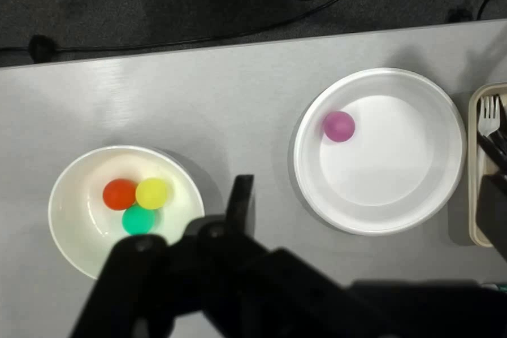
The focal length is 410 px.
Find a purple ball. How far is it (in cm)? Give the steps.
Pixel: (339, 126)
Edge pixels: (321, 126), (355, 126)
Apparent size = 355 − 321 = 34 px
Actual size ≈ 4.2 cm
Distance from the camera = focal length × actual size ÷ apparent size = 410 × 4.2 ÷ 34 = 50.6 cm
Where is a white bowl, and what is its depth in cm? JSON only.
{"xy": [79, 180], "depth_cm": 50.1}
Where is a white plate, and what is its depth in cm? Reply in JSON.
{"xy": [390, 168], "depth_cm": 56.6}
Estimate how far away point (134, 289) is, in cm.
9.2
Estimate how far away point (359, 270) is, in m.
0.606
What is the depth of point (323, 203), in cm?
55.8
